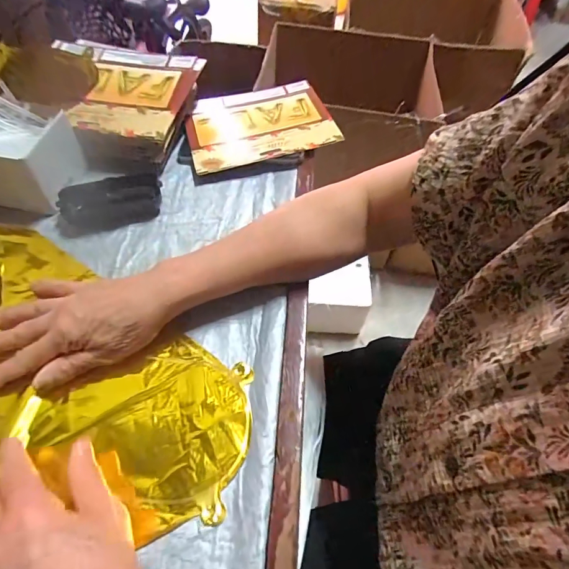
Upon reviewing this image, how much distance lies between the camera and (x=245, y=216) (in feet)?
1.505

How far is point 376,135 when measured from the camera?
2.932 feet

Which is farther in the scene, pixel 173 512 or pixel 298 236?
pixel 298 236

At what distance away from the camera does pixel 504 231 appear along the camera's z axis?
28.3cm

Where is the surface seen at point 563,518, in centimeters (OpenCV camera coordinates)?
(13.7, 11.6, 19.0)

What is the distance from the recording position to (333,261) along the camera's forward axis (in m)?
0.381

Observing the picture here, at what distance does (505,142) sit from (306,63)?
1.103m

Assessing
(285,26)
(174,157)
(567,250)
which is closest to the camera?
(567,250)

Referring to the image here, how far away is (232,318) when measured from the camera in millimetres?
386

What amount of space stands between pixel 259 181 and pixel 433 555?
0.416 m

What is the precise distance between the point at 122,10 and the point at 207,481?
1.286m

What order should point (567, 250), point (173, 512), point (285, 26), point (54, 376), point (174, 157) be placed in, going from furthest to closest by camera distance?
1. point (285, 26)
2. point (174, 157)
3. point (54, 376)
4. point (173, 512)
5. point (567, 250)

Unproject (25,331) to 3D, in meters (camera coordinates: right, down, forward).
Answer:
(-0.234, 0.043, 0.350)

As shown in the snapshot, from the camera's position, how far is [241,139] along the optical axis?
0.516 metres

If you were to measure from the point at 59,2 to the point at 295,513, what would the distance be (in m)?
1.159

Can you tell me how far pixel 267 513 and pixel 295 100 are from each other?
0.516m

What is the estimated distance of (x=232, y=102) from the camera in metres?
0.564

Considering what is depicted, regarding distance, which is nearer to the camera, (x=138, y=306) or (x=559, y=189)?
(x=559, y=189)

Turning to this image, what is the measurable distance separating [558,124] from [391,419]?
0.262 meters

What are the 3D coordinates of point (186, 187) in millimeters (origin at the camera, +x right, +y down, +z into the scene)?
(-123, -121, 488)

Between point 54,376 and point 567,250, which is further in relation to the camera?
point 54,376

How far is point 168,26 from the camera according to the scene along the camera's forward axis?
1429 mm

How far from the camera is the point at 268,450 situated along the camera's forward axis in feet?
1.012
